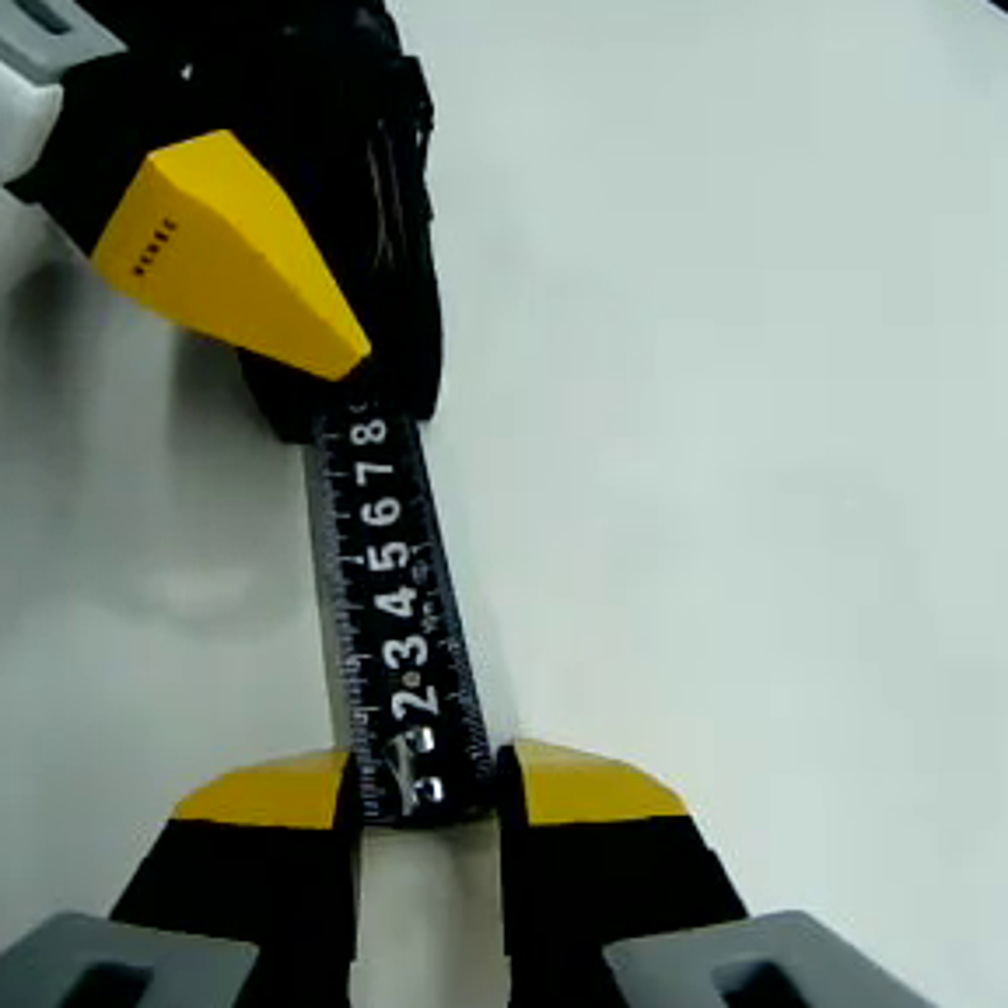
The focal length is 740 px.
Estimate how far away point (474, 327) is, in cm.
18.6
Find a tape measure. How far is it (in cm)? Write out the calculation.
Location: (397, 652)
Edges: (327, 633), (457, 605)
Span in the image = √((457 − 327)² + (633 − 605)²) = 133 px
True span ≈ 2.4 cm
Distance = focal length × true span ÷ span in the image = 740 × 2.4 ÷ 133 = 13.4 cm
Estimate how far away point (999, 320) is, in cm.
16.8
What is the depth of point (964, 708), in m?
0.111
